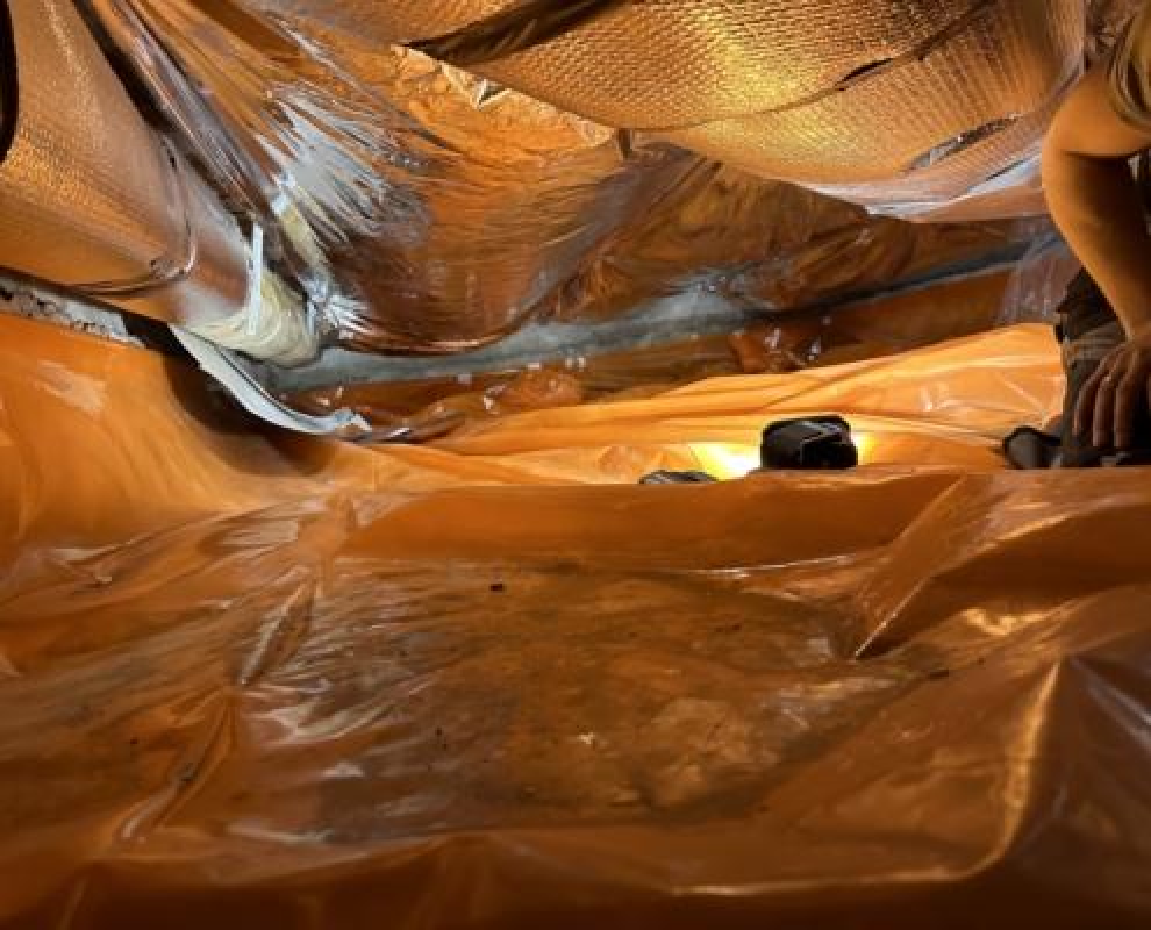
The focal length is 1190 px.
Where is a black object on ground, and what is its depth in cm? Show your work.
Pixel: (810, 445)
Edge pixels: (761, 445), (854, 445)
Apparent span = 854 − 761 = 93 px
Actual span ≈ 21.0 cm
Distance = focal length × actual span / apparent span = 1190 × 21.0 / 93 = 268.7 cm
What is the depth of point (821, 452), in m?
2.652
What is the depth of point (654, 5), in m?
1.755
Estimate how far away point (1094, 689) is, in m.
1.356
